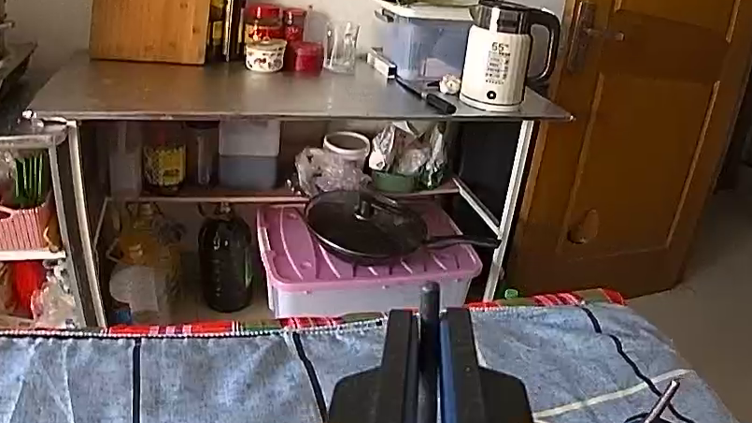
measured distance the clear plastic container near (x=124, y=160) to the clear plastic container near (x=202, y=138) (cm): 21
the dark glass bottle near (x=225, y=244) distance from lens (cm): 152
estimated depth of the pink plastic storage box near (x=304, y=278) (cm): 129
